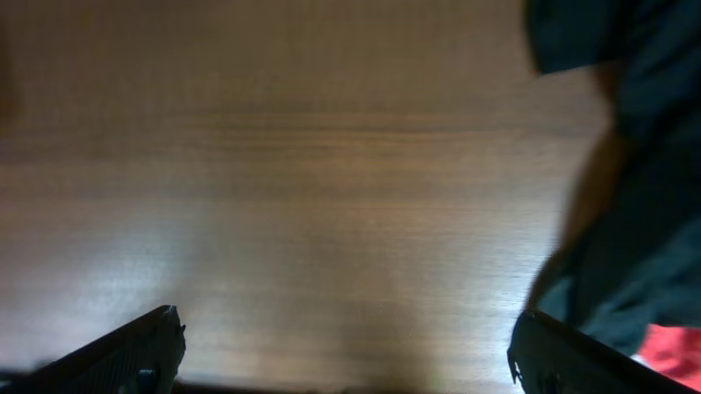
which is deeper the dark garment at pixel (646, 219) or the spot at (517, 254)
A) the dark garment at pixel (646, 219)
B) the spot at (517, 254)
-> B
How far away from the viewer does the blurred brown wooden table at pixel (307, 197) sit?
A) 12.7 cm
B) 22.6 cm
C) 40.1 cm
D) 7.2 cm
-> C
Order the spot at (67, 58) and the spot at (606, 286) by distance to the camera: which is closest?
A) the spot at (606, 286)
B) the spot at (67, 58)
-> A
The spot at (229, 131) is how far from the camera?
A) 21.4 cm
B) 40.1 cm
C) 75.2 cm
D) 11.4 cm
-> B
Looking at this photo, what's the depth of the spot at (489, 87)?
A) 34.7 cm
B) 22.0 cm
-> A
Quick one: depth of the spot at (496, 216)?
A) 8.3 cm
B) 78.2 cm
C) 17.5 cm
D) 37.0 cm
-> D
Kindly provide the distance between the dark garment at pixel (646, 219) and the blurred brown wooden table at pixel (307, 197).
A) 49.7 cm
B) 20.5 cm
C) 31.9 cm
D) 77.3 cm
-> C
